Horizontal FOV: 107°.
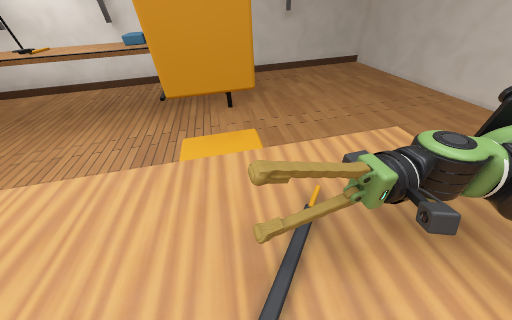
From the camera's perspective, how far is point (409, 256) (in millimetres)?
293

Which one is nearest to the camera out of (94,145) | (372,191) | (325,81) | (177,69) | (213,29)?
(372,191)

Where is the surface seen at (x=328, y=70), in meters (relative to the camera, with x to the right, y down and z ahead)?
(1.398, -1.726, 3.704)

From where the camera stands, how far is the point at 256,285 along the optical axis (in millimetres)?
273

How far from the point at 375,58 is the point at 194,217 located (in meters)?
4.506

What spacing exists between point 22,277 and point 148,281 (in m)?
0.202

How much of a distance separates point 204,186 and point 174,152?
156.9cm

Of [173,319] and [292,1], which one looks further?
[292,1]

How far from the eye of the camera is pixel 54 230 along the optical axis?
14.12 inches

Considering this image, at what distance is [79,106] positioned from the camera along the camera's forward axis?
2877mm

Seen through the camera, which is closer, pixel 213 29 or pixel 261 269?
pixel 261 269

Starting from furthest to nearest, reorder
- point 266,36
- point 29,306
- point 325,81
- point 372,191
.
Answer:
point 266,36
point 325,81
point 29,306
point 372,191

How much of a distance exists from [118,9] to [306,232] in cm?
414.4

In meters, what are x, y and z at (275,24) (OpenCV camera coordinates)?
(0.349, -2.427, 3.440)

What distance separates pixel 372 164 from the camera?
23.2 cm

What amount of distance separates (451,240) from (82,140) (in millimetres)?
2866

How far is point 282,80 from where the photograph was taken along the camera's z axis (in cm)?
336.8

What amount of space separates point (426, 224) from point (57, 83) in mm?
4965

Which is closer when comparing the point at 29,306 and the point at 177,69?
the point at 29,306

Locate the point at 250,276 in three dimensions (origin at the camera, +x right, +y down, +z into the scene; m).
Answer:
(-0.008, 0.171, 0.282)

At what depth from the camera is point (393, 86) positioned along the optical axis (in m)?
2.896

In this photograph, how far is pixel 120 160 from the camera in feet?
5.854

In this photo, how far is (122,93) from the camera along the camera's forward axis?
323.9cm
